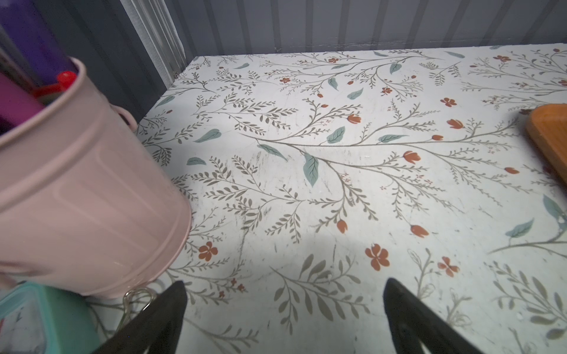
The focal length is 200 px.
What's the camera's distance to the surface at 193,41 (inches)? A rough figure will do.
15
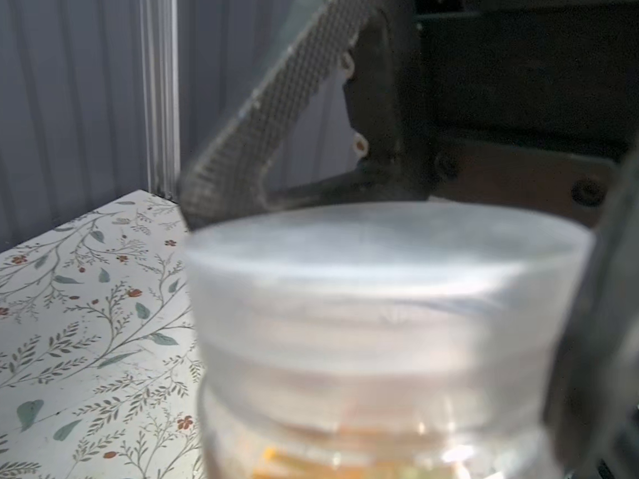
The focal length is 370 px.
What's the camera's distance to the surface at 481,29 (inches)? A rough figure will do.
3
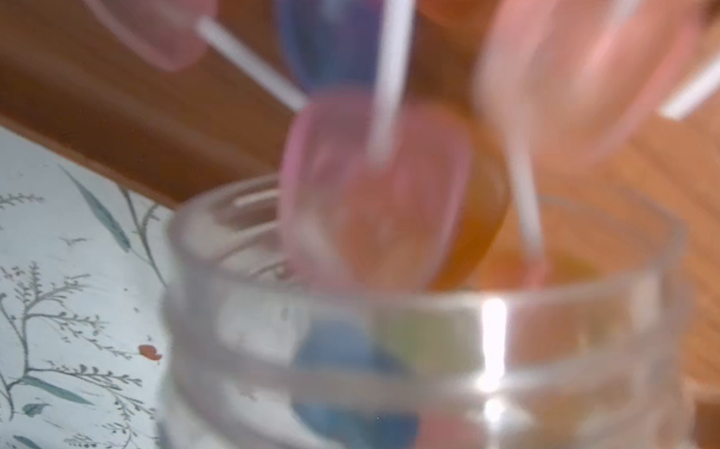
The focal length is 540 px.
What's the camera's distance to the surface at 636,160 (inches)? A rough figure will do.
3
